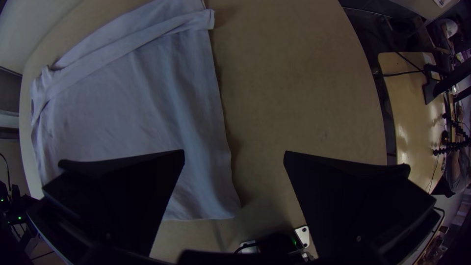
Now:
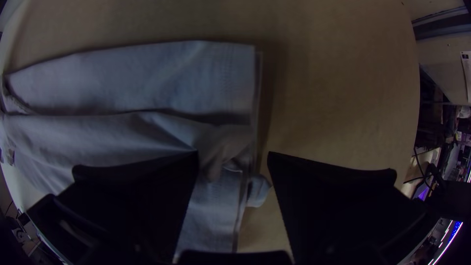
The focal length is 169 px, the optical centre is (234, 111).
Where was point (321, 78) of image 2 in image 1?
out of view
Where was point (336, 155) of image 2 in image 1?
[254, 7]
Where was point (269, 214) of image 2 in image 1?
[228, 39]
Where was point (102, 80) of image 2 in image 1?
[143, 15]
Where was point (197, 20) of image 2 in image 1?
out of view
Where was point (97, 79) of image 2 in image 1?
[140, 15]
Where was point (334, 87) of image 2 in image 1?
out of view
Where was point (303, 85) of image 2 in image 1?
out of view
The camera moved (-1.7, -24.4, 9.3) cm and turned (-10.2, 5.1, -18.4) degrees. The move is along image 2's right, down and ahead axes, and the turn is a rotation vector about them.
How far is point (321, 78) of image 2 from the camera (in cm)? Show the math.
Same point in image 1: out of view, so can't triangulate
Depth ≈ 12.0 cm
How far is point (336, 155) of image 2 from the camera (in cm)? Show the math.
Same point in image 1: (254, 7)
Lens distortion: too large to triangulate
Depth ≈ 12.9 cm
